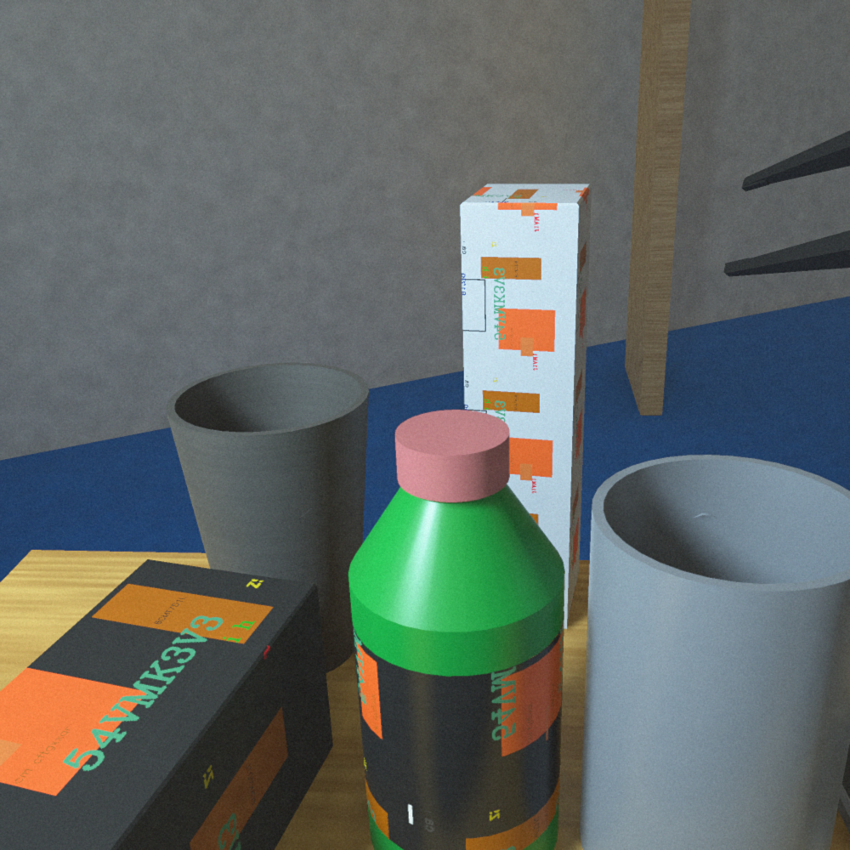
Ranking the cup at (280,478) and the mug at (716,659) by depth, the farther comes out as the cup.
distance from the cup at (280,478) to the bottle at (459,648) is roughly 110 mm
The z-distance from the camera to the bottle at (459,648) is 227 mm.
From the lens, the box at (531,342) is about 335 mm away.
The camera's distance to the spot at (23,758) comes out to 226 mm.
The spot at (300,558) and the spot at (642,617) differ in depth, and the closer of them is the spot at (642,617).
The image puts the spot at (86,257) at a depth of 2569 mm.
